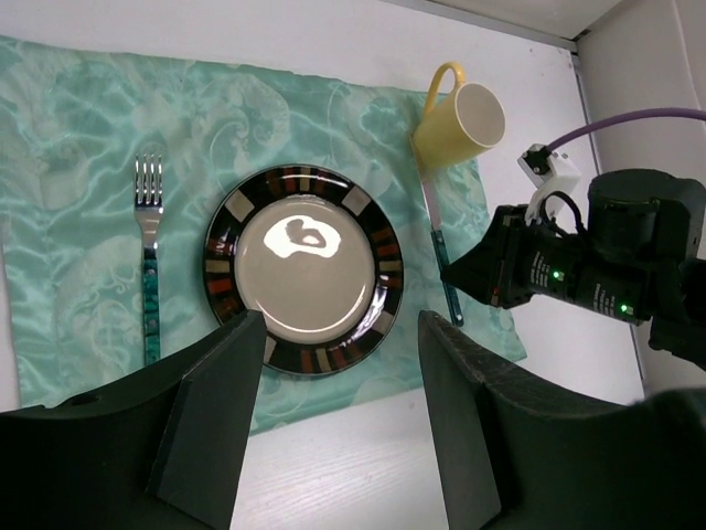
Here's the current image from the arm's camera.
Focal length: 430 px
- Depth reading at the point at <400, 293>? (in m)
= 0.497
- Please report the distance between the lens and the point at <360, 27>. (in m)
= 0.562
- Distance of the point at <183, 499> from the lens? (in m)
= 0.081
- Give the 3D distance separating the point at <312, 426> and the point at <183, 499>. (in m)
= 0.385
- Let me know the depth of the point at <312, 426>. (in m)
= 0.447
- Find which of the point at <238, 410> and the point at <547, 124> lies farther from the camera.
= point at <547, 124>
- Between the point at <547, 124> and the point at <71, 327>, what's the distance? (in m)
= 0.727
